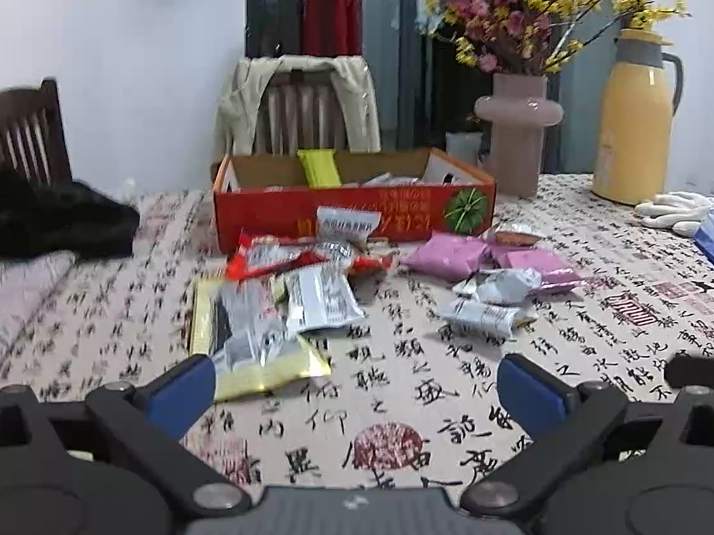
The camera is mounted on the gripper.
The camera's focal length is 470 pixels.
For my lab report, what is the width of the white snack packet at (321, 298) in inches? A rough figure will do.
2 in.
Find the distance between the yellow-edged packet at (296, 360) and the camera. Measure in inches. A rough figure will do.
11 in.
Which one is closer up, the cardboard box or the white snack packet at (321, 298)?
The white snack packet.
